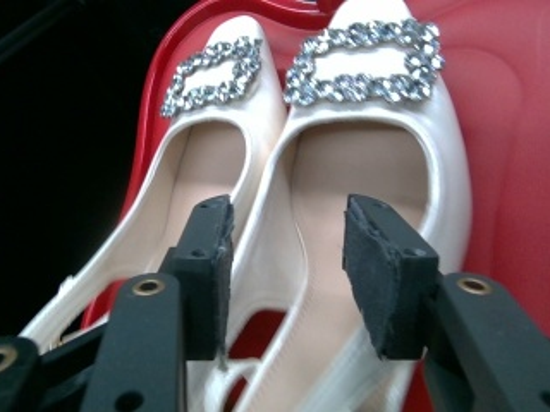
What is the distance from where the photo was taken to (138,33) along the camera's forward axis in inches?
46.02

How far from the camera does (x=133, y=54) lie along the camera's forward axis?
1200 millimetres

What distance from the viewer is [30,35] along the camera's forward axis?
940mm

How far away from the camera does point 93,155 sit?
46.50 inches

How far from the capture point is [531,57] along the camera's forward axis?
0.169 meters

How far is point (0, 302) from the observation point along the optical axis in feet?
3.442

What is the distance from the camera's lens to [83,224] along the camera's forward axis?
1202mm
